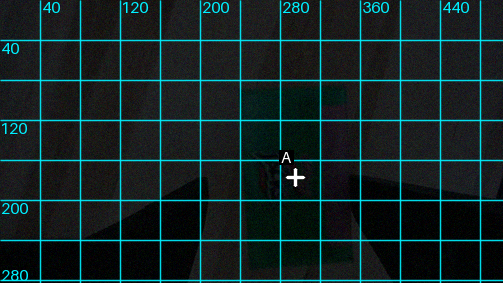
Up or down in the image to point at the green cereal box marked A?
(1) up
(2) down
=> (1) up
